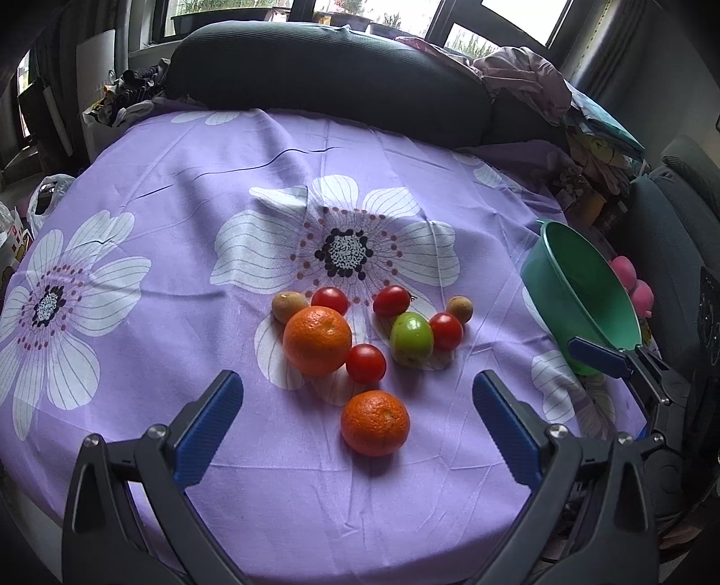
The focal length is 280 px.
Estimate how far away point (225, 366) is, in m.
0.144
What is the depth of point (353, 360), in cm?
18.0
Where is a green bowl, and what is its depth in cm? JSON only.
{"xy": [588, 287], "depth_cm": 31.0}
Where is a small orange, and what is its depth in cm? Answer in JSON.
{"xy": [316, 338], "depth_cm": 16.1}
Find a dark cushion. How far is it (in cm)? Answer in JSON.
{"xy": [383, 84], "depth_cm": 44.6}
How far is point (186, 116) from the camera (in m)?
0.353
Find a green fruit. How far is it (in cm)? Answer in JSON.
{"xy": [411, 336], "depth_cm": 19.2}
